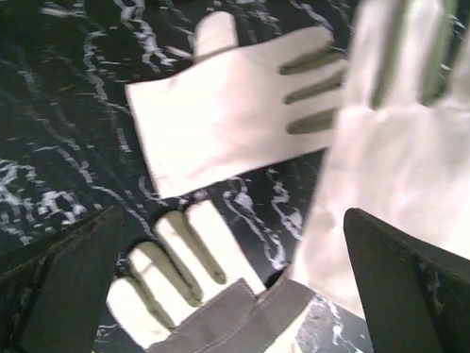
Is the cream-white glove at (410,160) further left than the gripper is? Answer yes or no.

no

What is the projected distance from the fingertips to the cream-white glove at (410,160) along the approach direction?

Approx. 3.5 inches.

